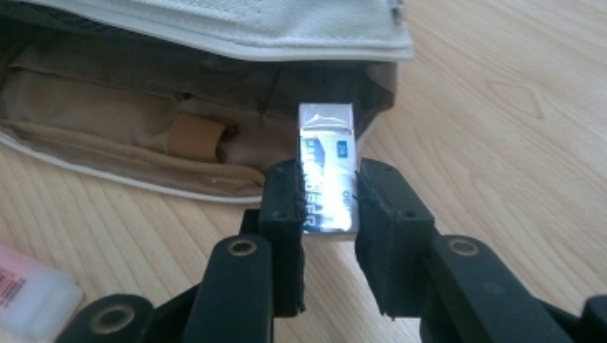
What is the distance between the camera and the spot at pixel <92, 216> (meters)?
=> Approximately 0.164 meters.
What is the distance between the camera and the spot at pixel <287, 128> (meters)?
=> Approximately 0.168 meters.
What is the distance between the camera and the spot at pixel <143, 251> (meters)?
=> Approximately 0.154 meters.
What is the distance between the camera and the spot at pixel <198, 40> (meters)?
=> Approximately 0.112 meters.
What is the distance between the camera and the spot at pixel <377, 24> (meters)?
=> Approximately 0.105 meters.
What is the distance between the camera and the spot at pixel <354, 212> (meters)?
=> Approximately 0.089 meters.
